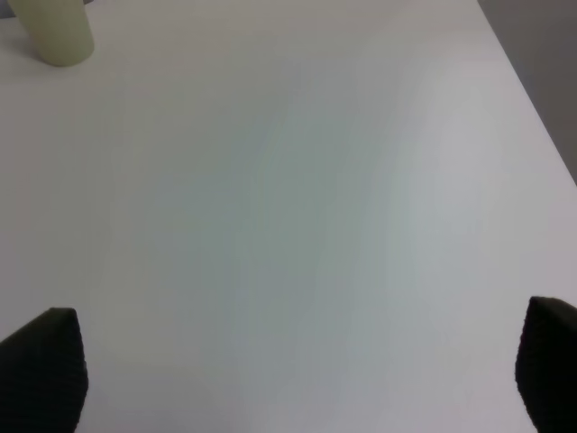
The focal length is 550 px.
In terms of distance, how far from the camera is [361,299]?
36.5cm

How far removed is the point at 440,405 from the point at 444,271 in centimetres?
9.4

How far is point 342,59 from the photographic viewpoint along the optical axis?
53.2cm

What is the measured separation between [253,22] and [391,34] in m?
0.141

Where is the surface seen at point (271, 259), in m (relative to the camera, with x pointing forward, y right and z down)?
(0.383, -0.013, 0.029)

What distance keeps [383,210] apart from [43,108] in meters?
0.297

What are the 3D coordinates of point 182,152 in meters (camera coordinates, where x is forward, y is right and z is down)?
(0.444, -0.087, -0.052)

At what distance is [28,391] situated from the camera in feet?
0.312

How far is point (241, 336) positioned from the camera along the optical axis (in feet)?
1.134

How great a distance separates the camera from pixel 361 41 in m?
0.553

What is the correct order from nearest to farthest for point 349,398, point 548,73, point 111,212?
point 349,398
point 111,212
point 548,73

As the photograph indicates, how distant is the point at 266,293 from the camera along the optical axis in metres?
0.365

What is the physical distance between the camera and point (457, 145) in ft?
1.516

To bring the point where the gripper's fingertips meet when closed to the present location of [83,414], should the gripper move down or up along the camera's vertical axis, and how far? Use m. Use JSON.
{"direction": "down", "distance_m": 0.081}

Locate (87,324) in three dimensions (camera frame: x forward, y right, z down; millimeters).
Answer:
(347, -127, 67)

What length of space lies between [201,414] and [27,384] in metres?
0.236

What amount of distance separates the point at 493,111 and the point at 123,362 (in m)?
0.370

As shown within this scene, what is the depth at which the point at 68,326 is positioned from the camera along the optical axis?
111 millimetres

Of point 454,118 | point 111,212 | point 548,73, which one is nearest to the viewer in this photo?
point 111,212

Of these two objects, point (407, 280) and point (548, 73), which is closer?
point (407, 280)

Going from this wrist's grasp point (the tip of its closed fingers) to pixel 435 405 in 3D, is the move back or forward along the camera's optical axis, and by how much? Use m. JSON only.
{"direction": "forward", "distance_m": 0.204}

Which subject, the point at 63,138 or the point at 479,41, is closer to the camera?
the point at 63,138

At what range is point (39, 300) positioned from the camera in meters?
0.356

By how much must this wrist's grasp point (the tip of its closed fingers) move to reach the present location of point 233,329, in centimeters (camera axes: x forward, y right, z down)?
(22.8, -3.8, 4.1)

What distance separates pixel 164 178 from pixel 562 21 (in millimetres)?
657

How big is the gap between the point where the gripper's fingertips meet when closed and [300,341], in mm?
230

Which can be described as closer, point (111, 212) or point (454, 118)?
point (111, 212)
